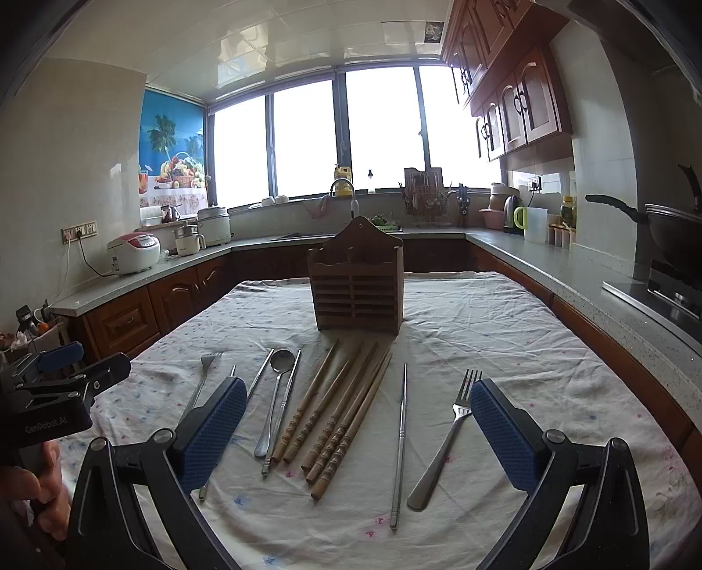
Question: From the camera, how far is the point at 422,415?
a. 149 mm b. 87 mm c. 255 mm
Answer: c.

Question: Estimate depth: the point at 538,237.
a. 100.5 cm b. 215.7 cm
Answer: a.

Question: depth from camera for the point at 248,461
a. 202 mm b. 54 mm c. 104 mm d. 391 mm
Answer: a.

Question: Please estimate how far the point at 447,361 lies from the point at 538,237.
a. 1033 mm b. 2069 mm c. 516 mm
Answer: a.

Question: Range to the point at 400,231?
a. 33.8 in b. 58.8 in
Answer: b.

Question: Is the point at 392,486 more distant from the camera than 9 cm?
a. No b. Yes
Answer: b.

